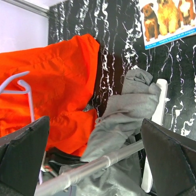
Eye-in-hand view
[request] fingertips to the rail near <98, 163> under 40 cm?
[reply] Yes.
